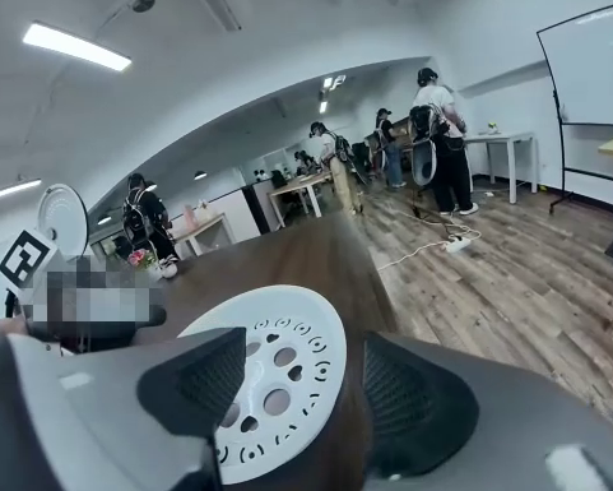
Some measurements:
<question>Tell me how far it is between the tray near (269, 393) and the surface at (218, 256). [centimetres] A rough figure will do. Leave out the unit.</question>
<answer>57</answer>
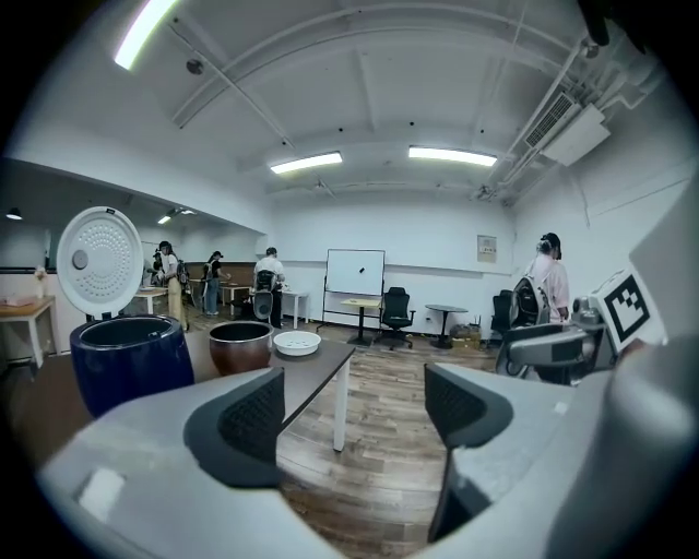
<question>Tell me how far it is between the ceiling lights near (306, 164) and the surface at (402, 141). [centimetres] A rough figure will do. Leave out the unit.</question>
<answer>146</answer>
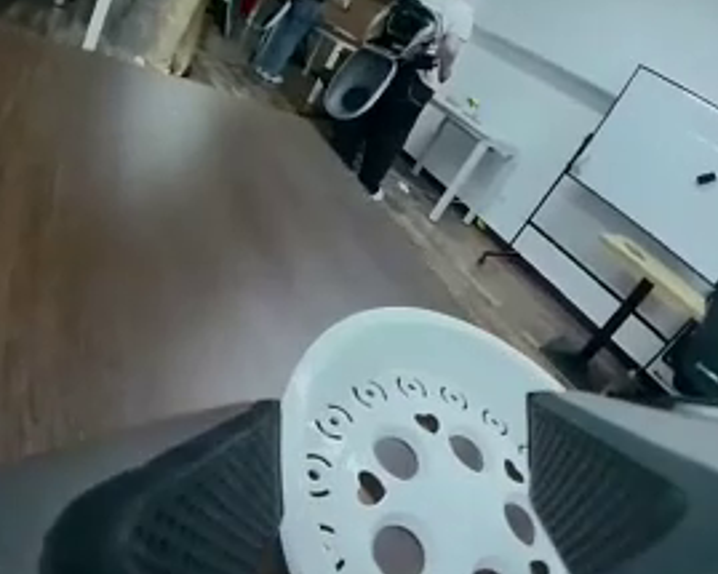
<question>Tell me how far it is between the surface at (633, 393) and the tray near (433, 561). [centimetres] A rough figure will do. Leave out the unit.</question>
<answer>257</answer>
